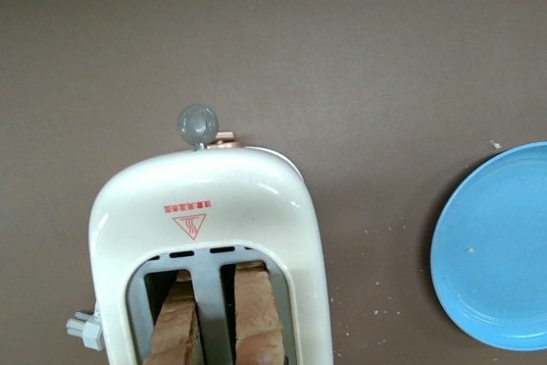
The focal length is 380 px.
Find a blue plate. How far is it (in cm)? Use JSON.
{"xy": [515, 241], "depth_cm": 36.3}
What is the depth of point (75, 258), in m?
0.363
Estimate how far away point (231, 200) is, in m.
0.195
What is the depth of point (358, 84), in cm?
33.9
